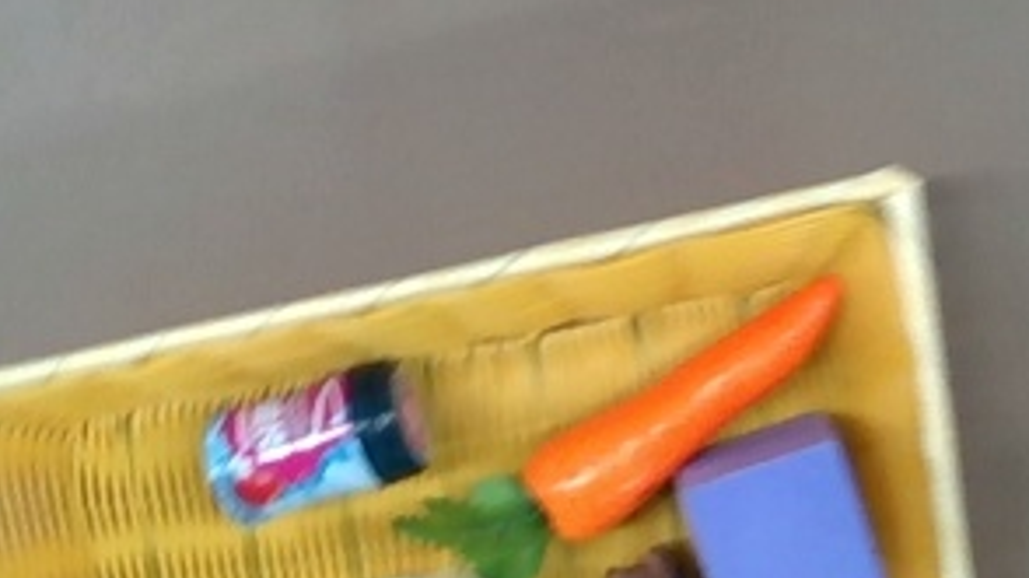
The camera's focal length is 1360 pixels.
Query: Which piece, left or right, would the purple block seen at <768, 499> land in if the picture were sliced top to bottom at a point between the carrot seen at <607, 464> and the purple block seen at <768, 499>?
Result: Right
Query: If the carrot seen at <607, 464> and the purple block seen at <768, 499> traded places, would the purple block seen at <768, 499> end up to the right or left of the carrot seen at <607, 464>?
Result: Left
